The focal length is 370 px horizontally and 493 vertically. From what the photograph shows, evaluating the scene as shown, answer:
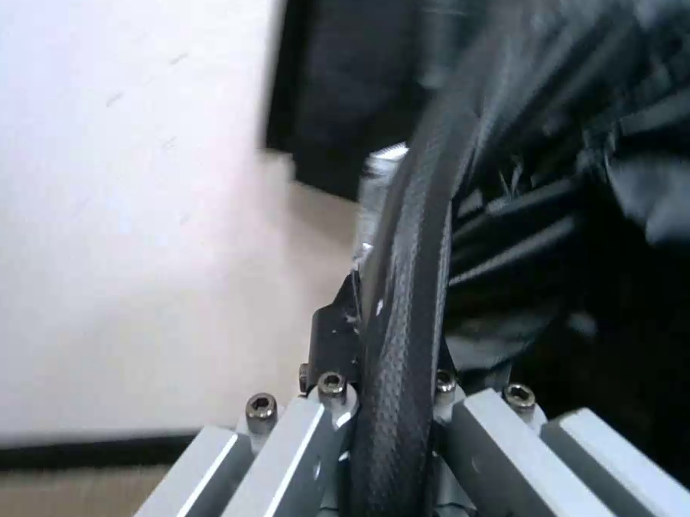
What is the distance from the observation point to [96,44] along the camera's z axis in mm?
359

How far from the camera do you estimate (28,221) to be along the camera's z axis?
1.319 feet

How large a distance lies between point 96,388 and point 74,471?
0.120 m

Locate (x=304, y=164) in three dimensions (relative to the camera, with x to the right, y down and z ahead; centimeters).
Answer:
(-4.4, -7.8, 41.1)

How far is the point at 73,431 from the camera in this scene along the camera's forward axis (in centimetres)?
52.0

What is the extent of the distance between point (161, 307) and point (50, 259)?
12.7 centimetres

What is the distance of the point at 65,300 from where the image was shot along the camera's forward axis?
1.463ft

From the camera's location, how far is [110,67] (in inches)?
14.52

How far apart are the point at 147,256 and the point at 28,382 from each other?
0.211 m

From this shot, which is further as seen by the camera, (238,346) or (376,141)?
(238,346)

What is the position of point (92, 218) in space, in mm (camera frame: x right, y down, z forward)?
(-287, -34, 419)

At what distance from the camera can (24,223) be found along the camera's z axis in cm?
40.1

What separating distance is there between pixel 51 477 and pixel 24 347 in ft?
0.563

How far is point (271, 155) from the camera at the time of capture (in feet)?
1.460

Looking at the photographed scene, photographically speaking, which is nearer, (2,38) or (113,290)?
(2,38)

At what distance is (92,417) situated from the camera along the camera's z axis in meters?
0.520

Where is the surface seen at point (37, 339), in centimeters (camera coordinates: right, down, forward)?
(-38.4, 7.7, 45.6)

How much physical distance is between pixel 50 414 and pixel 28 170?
0.269 meters

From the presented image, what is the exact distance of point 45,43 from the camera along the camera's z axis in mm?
348

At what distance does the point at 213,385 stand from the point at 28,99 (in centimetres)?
34.6
